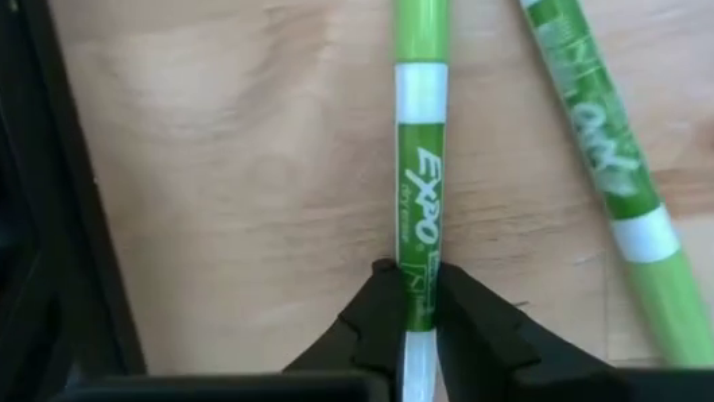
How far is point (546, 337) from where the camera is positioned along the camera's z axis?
0.065m

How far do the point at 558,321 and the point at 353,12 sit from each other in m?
0.089

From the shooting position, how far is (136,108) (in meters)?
0.116

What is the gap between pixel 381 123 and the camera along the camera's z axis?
0.337 feet

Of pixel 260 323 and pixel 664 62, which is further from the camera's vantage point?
pixel 260 323

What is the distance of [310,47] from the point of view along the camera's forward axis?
0.103 m

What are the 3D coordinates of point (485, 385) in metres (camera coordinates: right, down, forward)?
(0.020, 0.028, 0.066)

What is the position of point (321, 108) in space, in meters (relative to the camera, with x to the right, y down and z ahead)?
(-0.008, -0.022, 0.104)

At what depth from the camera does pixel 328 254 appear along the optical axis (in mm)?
114

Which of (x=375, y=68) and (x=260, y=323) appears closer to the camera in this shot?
(x=375, y=68)

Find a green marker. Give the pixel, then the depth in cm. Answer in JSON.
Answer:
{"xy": [419, 169], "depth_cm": 9.2}

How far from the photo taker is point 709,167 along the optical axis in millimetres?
92

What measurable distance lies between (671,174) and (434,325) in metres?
0.063

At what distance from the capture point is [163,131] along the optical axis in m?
0.116

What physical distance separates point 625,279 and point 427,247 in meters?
0.049

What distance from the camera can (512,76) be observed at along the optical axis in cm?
9.5

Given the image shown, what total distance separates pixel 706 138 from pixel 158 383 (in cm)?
11.1
